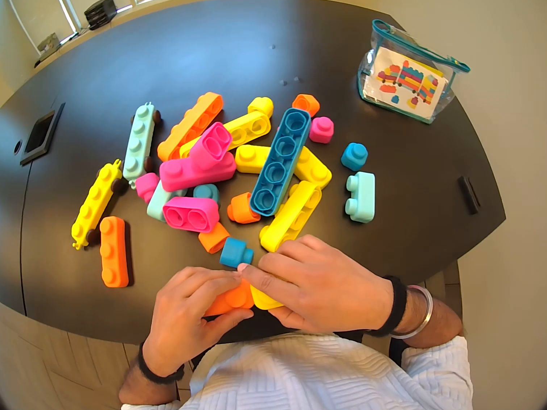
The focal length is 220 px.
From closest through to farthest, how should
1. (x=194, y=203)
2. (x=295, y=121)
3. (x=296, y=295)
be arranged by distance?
(x=296, y=295) → (x=194, y=203) → (x=295, y=121)

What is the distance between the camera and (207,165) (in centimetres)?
31.3

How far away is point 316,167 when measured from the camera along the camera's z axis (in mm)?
384

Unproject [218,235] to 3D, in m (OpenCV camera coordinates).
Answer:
(-0.086, 0.048, 0.342)

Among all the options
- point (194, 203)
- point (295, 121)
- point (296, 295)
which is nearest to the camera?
point (296, 295)

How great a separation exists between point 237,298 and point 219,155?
204mm

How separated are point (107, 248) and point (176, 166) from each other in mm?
203

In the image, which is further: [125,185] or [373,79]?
[373,79]

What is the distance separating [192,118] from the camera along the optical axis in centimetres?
39.8

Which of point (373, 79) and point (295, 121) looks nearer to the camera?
point (295, 121)

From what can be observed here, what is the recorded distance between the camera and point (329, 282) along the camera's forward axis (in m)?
0.198

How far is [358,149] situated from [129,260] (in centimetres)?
49.2

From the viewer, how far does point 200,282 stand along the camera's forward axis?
0.224 metres

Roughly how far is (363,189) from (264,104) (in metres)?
0.249

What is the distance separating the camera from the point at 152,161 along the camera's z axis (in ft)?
1.315

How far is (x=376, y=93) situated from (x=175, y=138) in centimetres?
47.2

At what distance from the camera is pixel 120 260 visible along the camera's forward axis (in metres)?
0.328

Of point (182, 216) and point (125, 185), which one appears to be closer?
point (182, 216)

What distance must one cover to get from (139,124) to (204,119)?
146mm

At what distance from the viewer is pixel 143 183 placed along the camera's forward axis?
354mm

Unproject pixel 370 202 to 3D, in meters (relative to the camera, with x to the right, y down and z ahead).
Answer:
(0.171, -0.003, 0.366)

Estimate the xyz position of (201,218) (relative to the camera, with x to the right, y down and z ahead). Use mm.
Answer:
(-105, 21, 314)

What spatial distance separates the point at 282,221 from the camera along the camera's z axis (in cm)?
35.2
